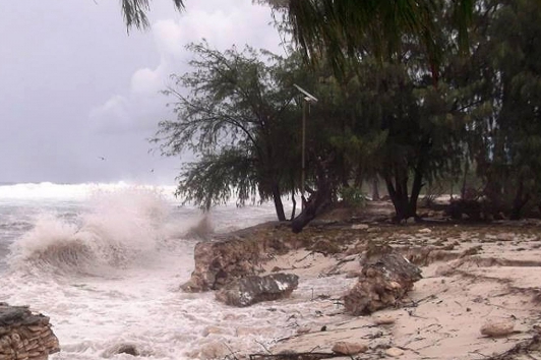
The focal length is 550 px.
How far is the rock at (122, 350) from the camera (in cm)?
615.6
